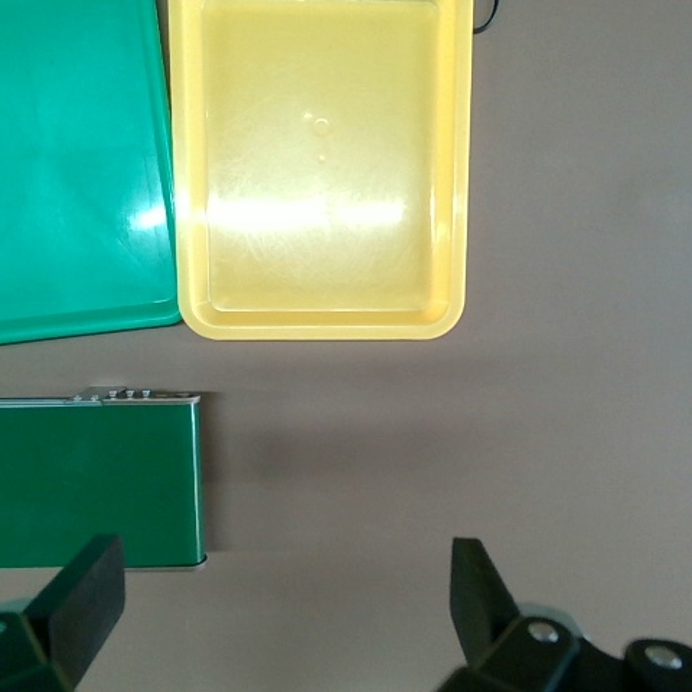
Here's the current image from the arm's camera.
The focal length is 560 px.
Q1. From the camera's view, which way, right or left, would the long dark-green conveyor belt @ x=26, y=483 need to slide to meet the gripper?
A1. right

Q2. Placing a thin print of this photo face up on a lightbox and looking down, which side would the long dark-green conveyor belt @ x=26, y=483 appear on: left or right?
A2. left

